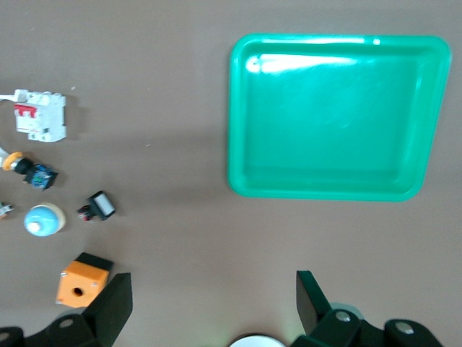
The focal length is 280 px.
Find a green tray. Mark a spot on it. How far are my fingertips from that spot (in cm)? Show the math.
Where the fingertips would meet: at (214, 276), depth ≈ 16.4 cm
Green tray: at (334, 112), depth ≈ 47.0 cm
Forward = object depth − fingertip depth = 47.0 − 16.4 = 30.6 cm
Right of the fingertips ≈ 18.3 cm
Down from the fingertips ≈ -16.5 cm
Straight-line distance = √(forward² + right² + down²) = √(30.6² + 18.3² + (-16.5)²) = 39.3 cm
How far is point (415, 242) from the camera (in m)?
0.533
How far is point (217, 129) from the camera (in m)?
0.488
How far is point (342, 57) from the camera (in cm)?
44.4
